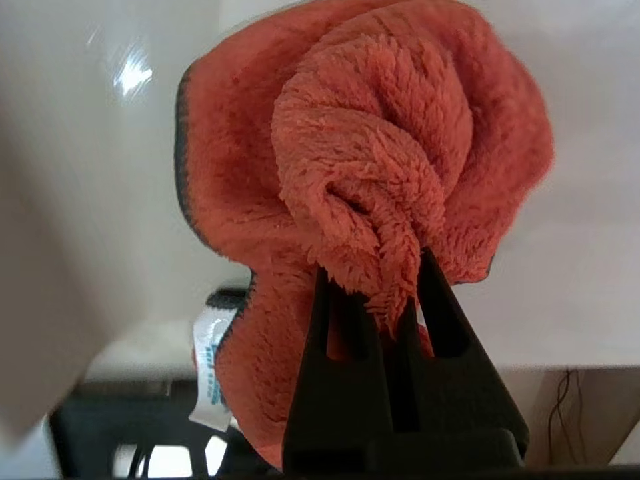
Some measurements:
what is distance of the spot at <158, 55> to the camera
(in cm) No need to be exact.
Looks like 18cm.
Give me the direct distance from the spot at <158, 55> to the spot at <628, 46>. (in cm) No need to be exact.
Approximately 19cm.
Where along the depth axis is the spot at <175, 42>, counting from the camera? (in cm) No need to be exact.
Depth: 18cm.
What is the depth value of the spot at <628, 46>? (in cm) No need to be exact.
The depth is 16cm.
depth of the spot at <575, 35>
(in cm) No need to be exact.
It's about 16cm away.
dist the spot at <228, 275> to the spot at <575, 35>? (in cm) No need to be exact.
Approximately 19cm.
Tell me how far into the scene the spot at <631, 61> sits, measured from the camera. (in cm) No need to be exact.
Looks like 16cm.
